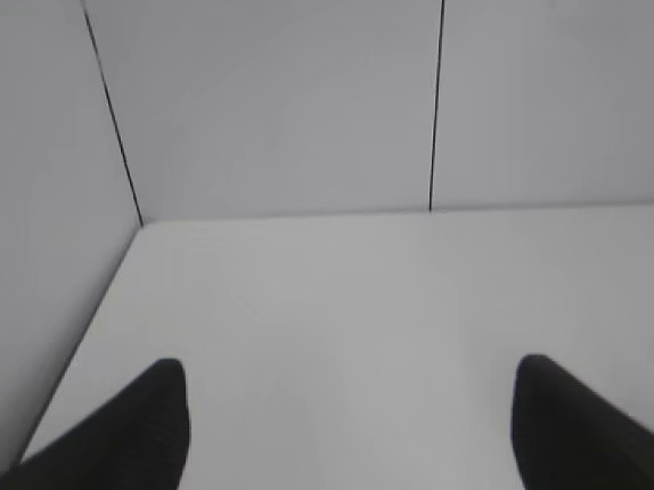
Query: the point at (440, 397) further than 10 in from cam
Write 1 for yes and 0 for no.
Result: 1
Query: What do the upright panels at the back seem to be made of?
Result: They look like smooth, pale boards, but the exact material is not clear.
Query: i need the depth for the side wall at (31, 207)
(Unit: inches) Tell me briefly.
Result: 21.7 in or so.
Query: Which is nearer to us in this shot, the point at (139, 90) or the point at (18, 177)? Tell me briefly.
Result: the point at (18, 177)
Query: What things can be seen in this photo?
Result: A bare pale surface, plain pale wall panels with dark seams, and two dark gripper fingers.
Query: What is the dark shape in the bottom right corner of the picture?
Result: It looks like one of the gripper's own fingers.
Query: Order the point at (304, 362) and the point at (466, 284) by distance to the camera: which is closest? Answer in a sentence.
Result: The point at (304, 362) is the nearer one.
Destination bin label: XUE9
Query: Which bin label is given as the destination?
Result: XUE9
